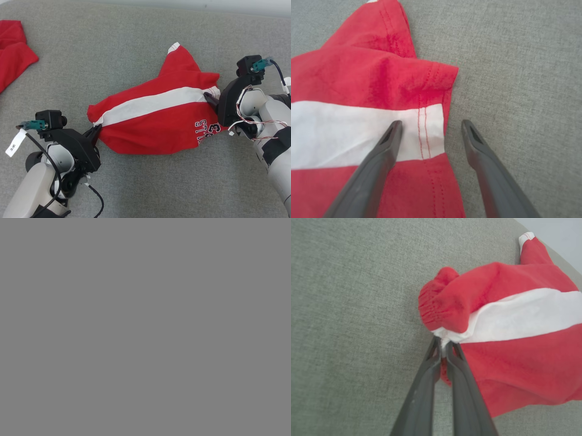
1. Which one is more distant from the lens: the spot at pixel (521, 411) or the spot at pixel (548, 236)?
A: the spot at pixel (548, 236) B: the spot at pixel (521, 411)
A
2. Which one is more distant from the lens: the spot at pixel (570, 358) or the spot at pixel (346, 418)?
A: the spot at pixel (346, 418) B: the spot at pixel (570, 358)
B
3. What distance separates the garment at pixel (521, 317) from the camera?
A: 26 mm B: 115 mm C: 55 mm
B
4. What depth would a depth sensor at the camera report for the spot at pixel (391, 376)?
A: 100 mm B: 189 mm
A
5. From the camera's point of view, is the spot at pixel (540, 363) more than 70 mm away?
A: No B: Yes
B
6. Distance of the spot at pixel (328, 231) from camera < 270 mm?
A: Yes B: No
A
7. I'm wondering how far the garment at pixel (521, 317) is from the spot at pixel (570, 358).
A: 37 mm B: 198 mm C: 113 mm D: 65 mm
D
